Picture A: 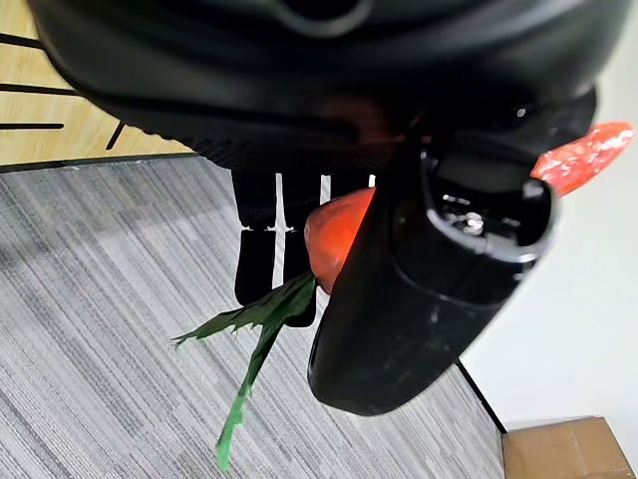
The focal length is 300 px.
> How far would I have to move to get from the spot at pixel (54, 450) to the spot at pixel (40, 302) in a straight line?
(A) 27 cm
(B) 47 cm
(A)
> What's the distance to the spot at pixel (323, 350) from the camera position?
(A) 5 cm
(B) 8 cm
(B)
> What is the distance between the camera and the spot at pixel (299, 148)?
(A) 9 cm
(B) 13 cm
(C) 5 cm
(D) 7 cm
(D)
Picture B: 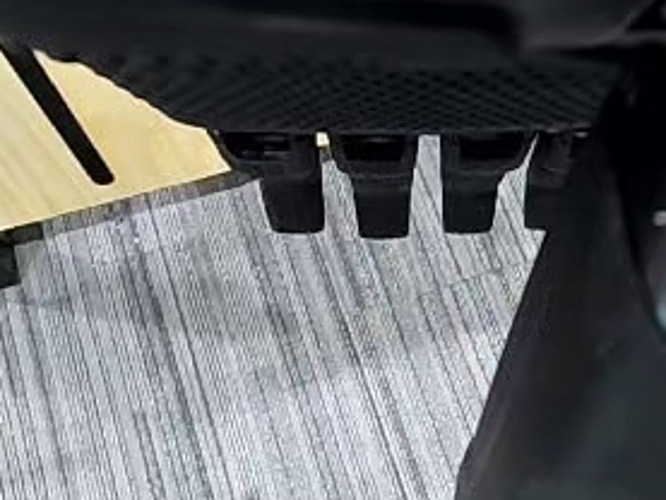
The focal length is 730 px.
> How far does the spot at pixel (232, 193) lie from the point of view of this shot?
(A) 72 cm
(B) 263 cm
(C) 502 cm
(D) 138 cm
(A)
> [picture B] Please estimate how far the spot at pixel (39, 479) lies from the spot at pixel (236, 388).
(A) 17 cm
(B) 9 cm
(A)
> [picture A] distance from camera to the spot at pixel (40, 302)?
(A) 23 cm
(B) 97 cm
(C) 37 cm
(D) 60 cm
(D)
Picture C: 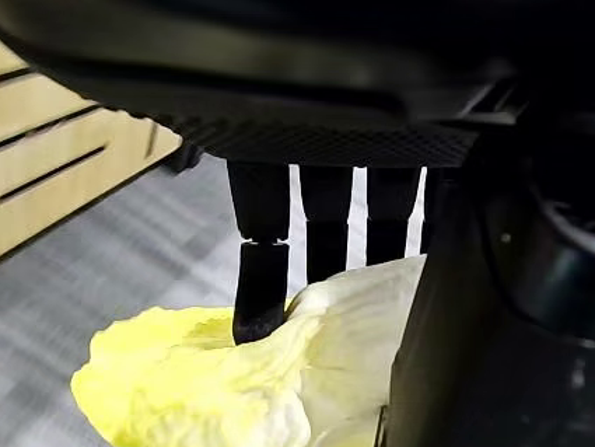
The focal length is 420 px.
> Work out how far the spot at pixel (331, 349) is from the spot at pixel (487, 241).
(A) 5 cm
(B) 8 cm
(B)
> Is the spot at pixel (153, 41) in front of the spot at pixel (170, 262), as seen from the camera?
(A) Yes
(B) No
(A)
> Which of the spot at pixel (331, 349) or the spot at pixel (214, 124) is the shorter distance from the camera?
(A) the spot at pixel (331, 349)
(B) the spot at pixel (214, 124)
(B)
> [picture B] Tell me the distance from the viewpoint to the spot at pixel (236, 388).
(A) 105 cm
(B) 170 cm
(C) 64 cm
(C)
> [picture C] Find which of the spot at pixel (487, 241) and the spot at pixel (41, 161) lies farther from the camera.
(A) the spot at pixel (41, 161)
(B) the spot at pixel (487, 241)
(A)
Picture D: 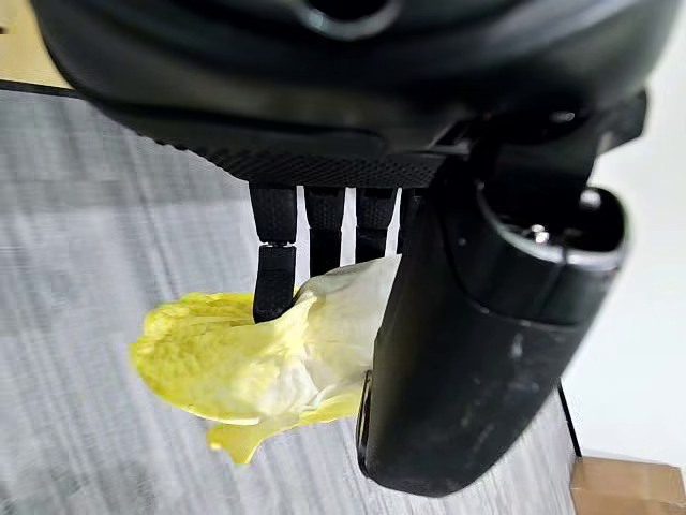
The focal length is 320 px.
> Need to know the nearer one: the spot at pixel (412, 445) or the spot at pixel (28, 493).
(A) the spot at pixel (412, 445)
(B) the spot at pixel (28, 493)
(A)
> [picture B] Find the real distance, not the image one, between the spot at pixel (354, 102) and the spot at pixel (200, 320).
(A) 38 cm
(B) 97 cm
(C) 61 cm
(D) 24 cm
(C)
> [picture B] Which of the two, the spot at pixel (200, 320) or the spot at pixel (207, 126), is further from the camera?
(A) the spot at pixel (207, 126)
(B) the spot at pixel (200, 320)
(B)
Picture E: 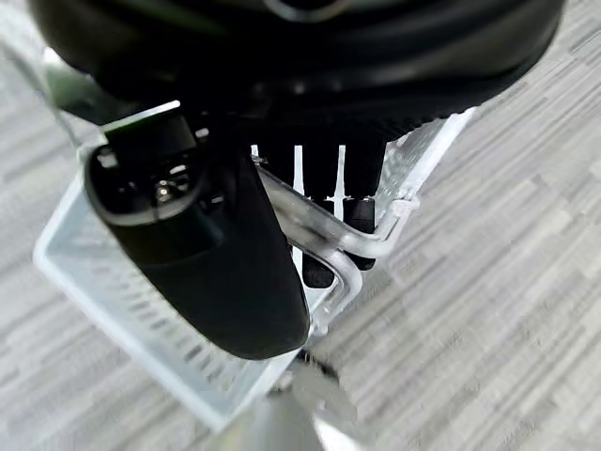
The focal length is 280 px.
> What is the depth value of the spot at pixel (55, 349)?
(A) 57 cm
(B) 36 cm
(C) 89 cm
(A)
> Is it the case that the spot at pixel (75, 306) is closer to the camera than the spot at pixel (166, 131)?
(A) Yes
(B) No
(B)
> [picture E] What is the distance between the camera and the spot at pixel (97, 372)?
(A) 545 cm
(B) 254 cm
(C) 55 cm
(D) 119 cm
(C)
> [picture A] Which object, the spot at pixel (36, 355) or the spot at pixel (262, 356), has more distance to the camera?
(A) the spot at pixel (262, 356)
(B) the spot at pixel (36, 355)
(B)
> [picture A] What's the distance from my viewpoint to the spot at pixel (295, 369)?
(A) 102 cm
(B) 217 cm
(A)
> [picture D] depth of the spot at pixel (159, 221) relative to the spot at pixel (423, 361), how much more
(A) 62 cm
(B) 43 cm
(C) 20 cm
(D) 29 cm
(A)
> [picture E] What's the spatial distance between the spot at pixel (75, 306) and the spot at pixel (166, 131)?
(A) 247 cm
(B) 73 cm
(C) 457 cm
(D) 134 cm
(B)
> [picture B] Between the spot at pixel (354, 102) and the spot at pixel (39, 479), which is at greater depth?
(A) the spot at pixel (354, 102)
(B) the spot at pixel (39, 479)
(B)
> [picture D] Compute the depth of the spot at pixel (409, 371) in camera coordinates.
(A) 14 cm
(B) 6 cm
(B)
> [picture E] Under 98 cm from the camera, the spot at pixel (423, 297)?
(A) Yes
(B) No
(A)
